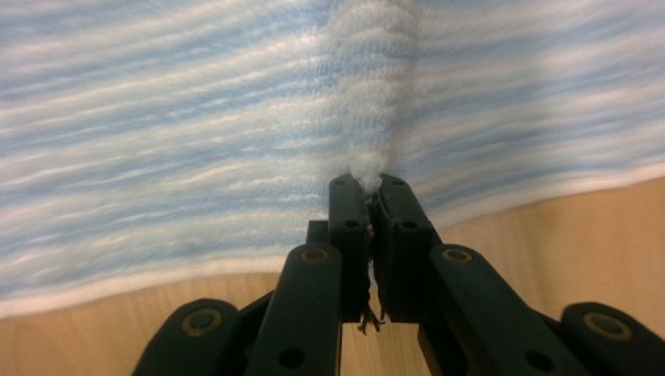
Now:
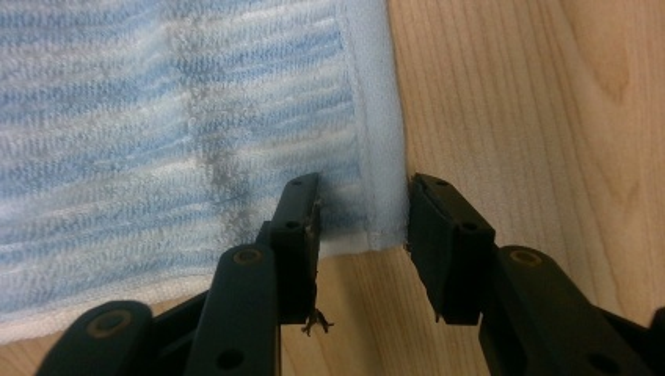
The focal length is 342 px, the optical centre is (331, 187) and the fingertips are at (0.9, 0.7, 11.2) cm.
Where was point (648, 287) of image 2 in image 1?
[564, 290]
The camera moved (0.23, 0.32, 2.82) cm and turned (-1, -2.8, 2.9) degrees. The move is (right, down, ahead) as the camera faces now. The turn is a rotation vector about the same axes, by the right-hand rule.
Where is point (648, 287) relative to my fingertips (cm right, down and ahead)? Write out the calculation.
In image 1: (564, 290)
Lens distortion: small
Without the rotation = (564, 290) rotated by (1, 2.8, -2.9) degrees = (593, 274)
Disparity in x = 593 - 648 = -55 px
Pixels from centre = 593 - 331 = 262 px
Depth = (focal length * move right - pixels from centre * move ahead) / disparity = (342 * 0.23 - 262 * 2.82) / (-55) = (78.66 - 738.84) / (-55) = -660.18 / (-55) = 12.0 cm
Right of the camera = (x - centre x) * depth / focal length = (648 - 331) * 12.0 / 342 = 11.1 cm
Down from the camera = (y - centre y) * depth / focal length = (287 - 187) * 12.0 / 342 = 3.5 cm
From the fingertips = (right, down, depth) - fingertips = (11.1, 3.5, 12.0) - (0.9, 0.7, 11.2) = (10.2, 2.8, 0.8) cm
Would the fingertips close on that exact spot? no
